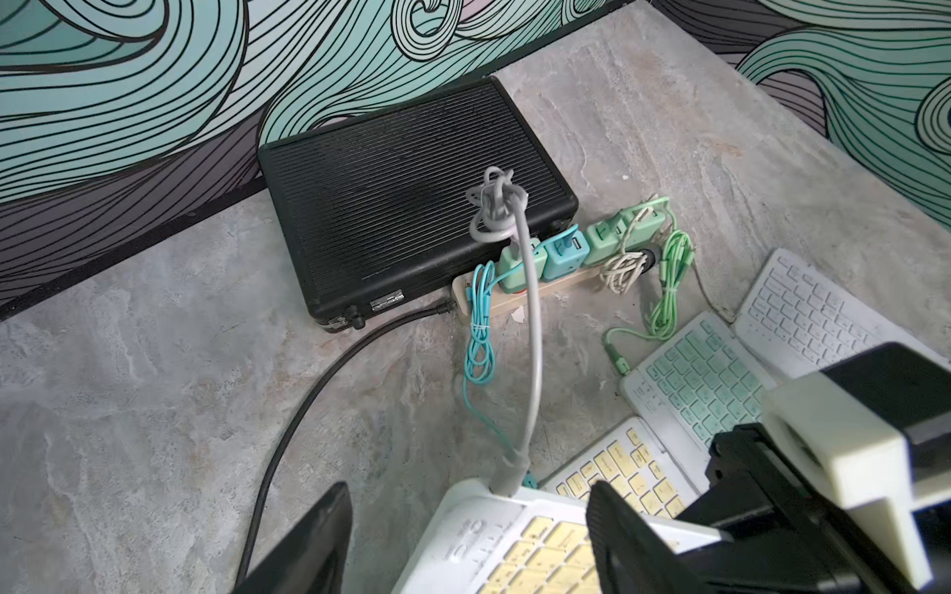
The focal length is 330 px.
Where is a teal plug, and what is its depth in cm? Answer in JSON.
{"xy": [569, 250], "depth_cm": 31.7}
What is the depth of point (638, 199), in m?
0.444
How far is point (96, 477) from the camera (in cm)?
29.9
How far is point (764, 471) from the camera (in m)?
0.168
